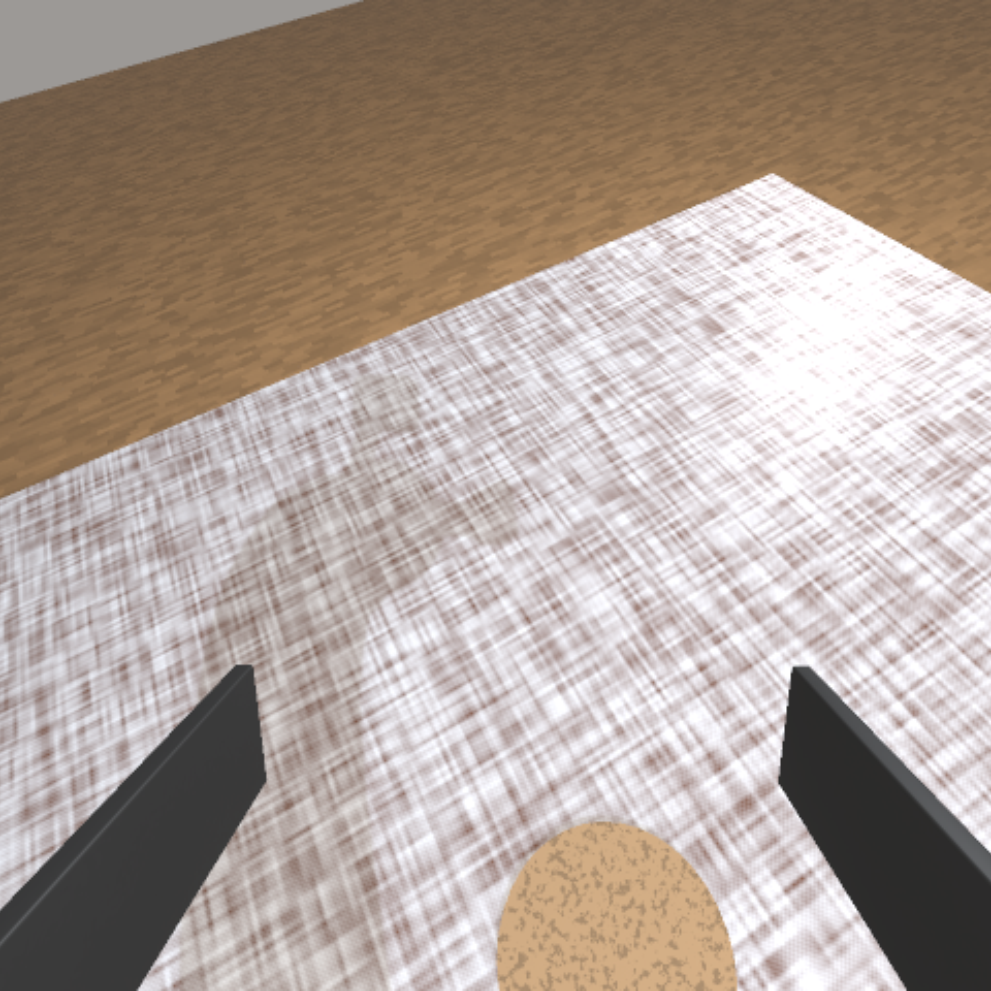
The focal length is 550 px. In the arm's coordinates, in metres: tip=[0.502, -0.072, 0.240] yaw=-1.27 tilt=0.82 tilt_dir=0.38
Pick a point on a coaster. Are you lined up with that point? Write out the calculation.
Coaster: pixel (612, 917)
Where the gripper would land if lowered straight down: (554, 815)
Error right in the image ≈ 0.024 m
Error up in the image ≈ -0.040 m
Image right, in the arm's axes = (cos(yaw), sin(yaw)) = (cos(-1.27), sin(-1.27)) = (0.296, -0.955)
Image up, in the arm's axes = (-sin(yaw), cos(yaw)) = (0.955, 0.296)
Move = error right × image right + error up × image up = 0.024 × (0.296, -0.955) + (-0.040) × (0.955, 0.296) = (-0.031, -0.035) m
Target = tip + move = (0.502, -0.072) + (-0.031, -0.035) = (0.471, -0.107) m
Distance to move = √((-0.031)² + (-0.035)²) = 0.047 m
Lined up (within 0.02 m)? 0.047 ≥ 0.02, so no
